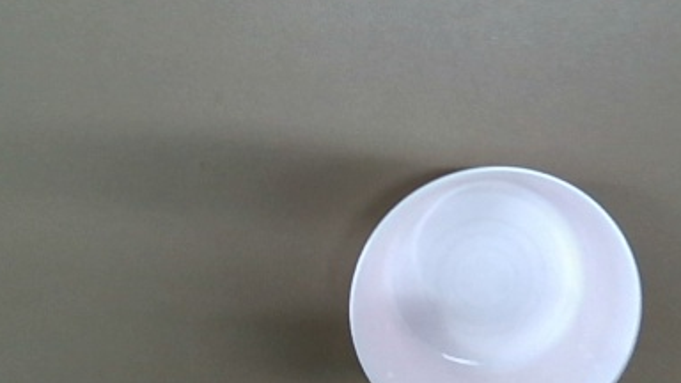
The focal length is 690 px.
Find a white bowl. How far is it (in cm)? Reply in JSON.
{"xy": [497, 289], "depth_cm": 32.0}
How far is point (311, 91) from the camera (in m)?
0.302
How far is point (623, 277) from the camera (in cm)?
28.7
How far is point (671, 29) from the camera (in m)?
0.301
